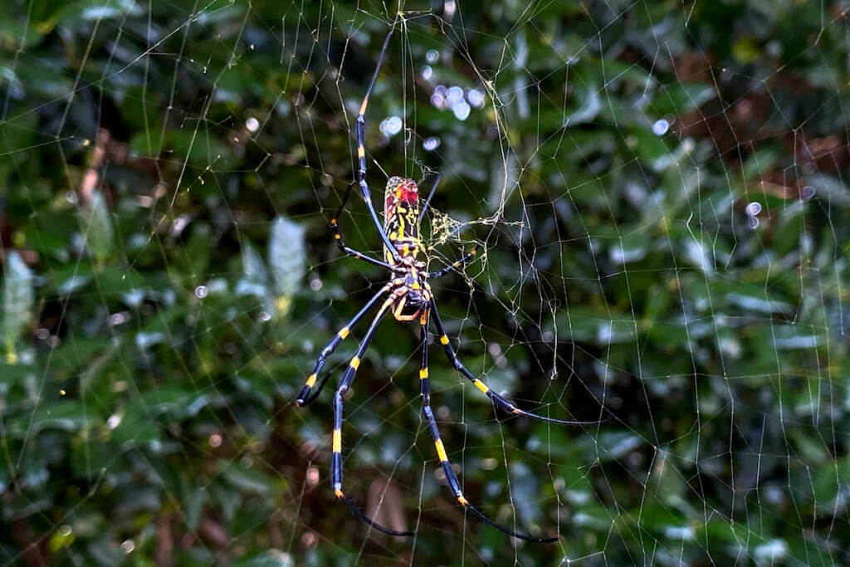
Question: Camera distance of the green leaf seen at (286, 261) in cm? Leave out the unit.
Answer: 30.3

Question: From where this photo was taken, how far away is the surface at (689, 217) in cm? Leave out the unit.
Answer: 30.3

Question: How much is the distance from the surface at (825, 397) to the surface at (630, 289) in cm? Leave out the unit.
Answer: 6.8

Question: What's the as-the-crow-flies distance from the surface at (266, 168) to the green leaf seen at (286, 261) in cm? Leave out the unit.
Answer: 3.8

